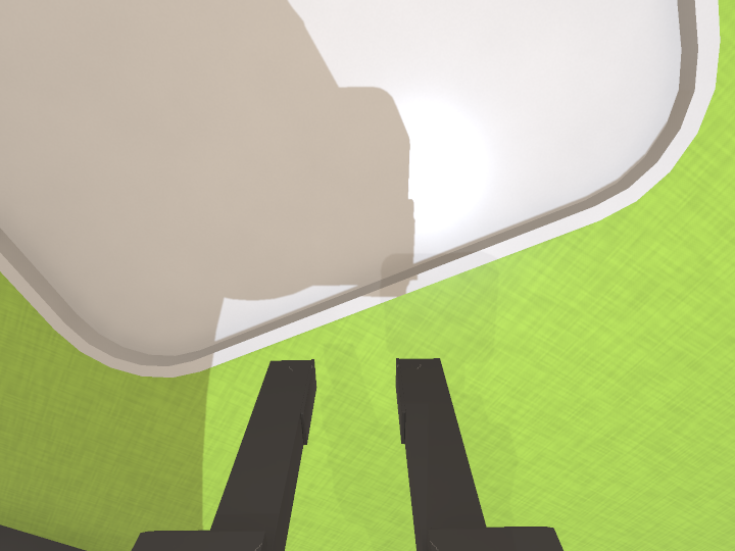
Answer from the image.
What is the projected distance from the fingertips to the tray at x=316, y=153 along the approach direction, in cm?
The along-axis distance from the fingertips to the tray works out to 5.2 centimeters.
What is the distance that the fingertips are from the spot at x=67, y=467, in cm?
The spot at x=67, y=467 lies roughly 21.7 centimeters from the fingertips.
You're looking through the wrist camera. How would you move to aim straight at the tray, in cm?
The in-plane displacement between the gripper axis and the tray amounts to 1.5 centimeters left and 6.0 centimeters up.
